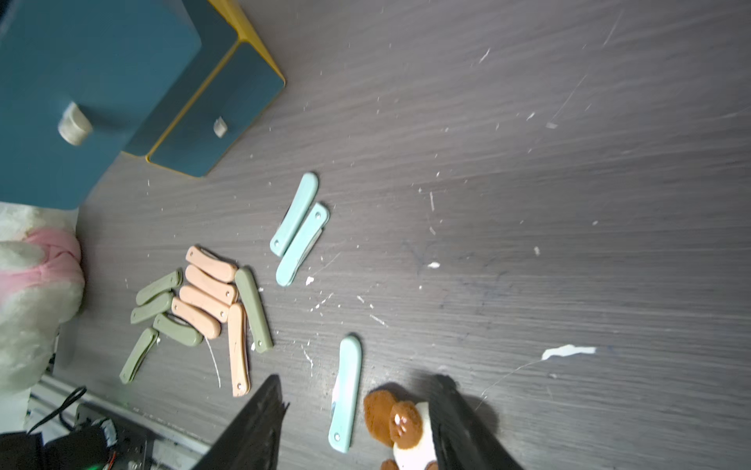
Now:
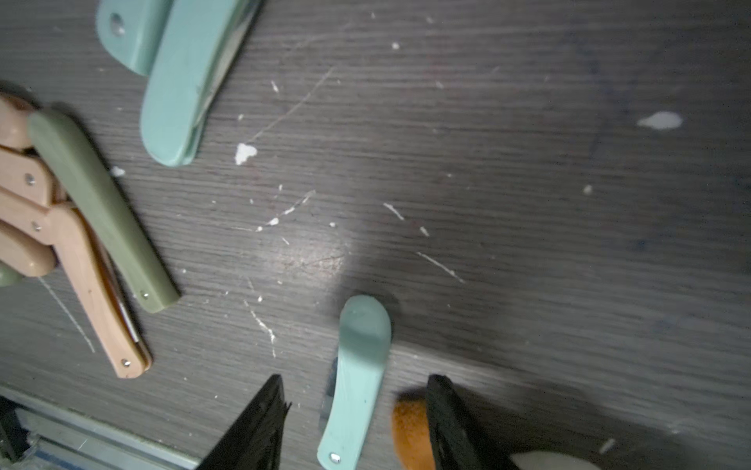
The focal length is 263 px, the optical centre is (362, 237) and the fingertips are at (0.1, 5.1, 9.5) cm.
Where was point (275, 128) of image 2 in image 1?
[320, 271]
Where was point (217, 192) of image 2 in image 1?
[297, 295]
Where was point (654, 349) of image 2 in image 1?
[461, 351]
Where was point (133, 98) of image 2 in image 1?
[275, 263]
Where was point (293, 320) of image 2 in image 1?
[321, 353]
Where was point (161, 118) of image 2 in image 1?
[284, 269]
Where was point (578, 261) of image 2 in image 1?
[424, 314]
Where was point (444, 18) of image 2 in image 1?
[371, 239]
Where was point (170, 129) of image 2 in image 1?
[286, 272]
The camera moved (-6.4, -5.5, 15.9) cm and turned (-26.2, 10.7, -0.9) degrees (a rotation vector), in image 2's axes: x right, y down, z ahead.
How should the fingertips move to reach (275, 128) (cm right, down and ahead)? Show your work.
Same point in image 1: (320, 271)
Lens distortion: small, but non-square pixels can throw off triangulation
Depth ≈ 10.1 cm
Right of the camera ≈ -3.3 cm
Down from the camera ≈ -3.9 cm
From the fingertips = (right, down, depth) - fingertips = (-3.3, -3.9, 10.1) - (0.1, 5.1, 9.5) = (-3.4, -9.0, 0.6) cm
Between the fingers? no
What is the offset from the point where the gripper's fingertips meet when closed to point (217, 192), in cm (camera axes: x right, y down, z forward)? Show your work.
Same point in image 1: (297, 295)
Lens distortion: small
With the camera's turn undone = (297, 295) rotated by (26.2, -10.7, 0.9) degrees = (240, 170)
Disparity in x = 240 - 217 = 23 px
Pixels from centre = 240 - 362 = -122 px
Depth = (focal length * move right - pixels from centre * move ahead) / disparity = (263 * (-6.4) - (-122) * 15.9) / 23 = (-1683.2 - (-1939.8)) / 23 = 256.6 / 23 = 11.2 cm
Right of the camera = (x - centre x) * depth / focal length = (217 - 362) * 11.2 / 263 = -6.2 cm
Down from the camera = (y - centre y) * depth / focal length = (192 - 237) * 11.2 / 263 = -1.9 cm
From the fingertips = (right, down, depth) - fingertips = (-6.2, -1.9, 11.2) - (0.1, 5.1, 9.5) = (-6.3, -7.0, 1.7) cm
Between the fingers? no
